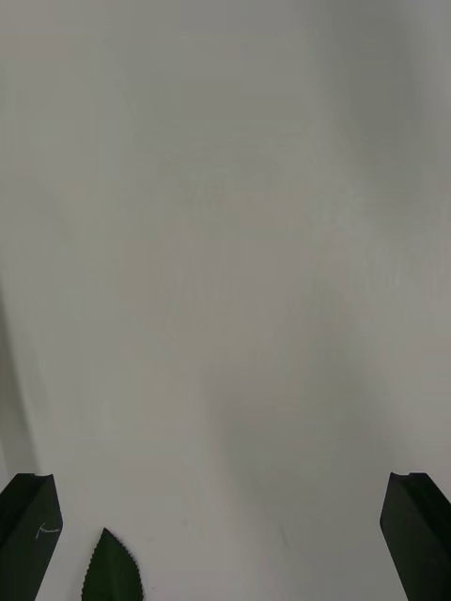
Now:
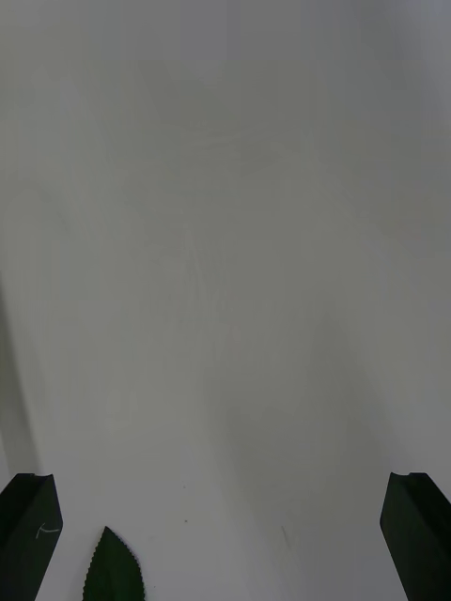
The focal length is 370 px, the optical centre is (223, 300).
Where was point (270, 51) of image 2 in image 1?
[268, 52]
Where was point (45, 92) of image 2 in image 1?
[44, 94]
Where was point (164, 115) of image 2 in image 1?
[163, 117]
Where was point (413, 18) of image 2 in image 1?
[412, 19]
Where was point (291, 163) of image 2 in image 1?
[290, 164]
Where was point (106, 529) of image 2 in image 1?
[105, 530]
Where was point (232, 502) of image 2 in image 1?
[231, 504]
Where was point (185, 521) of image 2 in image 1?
[184, 522]
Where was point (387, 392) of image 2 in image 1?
[386, 393]
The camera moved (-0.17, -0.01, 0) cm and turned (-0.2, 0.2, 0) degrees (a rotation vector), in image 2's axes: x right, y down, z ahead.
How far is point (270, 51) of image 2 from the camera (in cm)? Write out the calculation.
Same point in image 1: (268, 52)
Lens distortion: too large to triangulate
Estimated depth ≈ 32.4 cm
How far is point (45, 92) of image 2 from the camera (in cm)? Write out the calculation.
Same point in image 1: (44, 94)
Lens distortion: small
With the camera's turn undone = (44, 94) rotated by (0.2, -0.2, 0) degrees = (42, 92)
Parallax in x = 42 - 45 = -3 px, too small to triangulate
Estimated depth ≈ 29.1 cm
